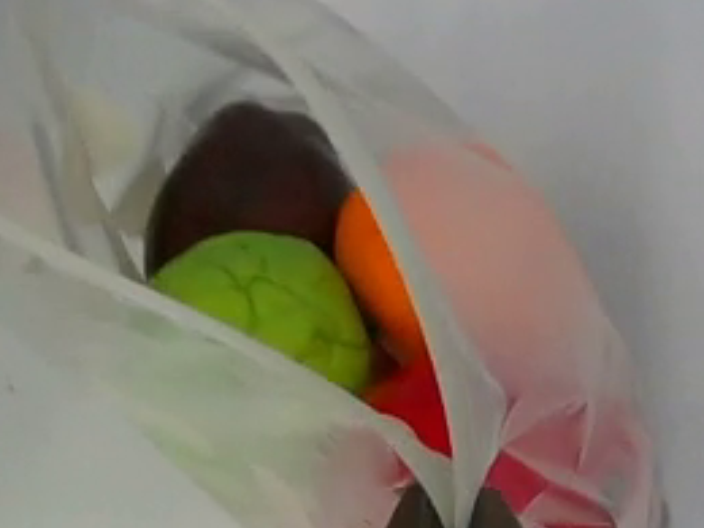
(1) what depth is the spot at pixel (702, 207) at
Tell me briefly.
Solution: Along the camera's viewing axis, the spot at pixel (702, 207) is 41.2 cm out.
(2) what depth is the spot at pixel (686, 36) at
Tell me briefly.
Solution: Along the camera's viewing axis, the spot at pixel (686, 36) is 43.5 cm out.
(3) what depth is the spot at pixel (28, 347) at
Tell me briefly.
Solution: Along the camera's viewing axis, the spot at pixel (28, 347) is 43.0 cm out.
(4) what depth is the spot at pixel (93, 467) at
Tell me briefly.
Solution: Along the camera's viewing axis, the spot at pixel (93, 467) is 41.2 cm out.
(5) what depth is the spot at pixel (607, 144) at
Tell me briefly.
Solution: Along the camera's viewing axis, the spot at pixel (607, 144) is 42.5 cm out.
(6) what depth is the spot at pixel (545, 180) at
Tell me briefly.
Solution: Along the camera's viewing axis, the spot at pixel (545, 180) is 42.5 cm out.
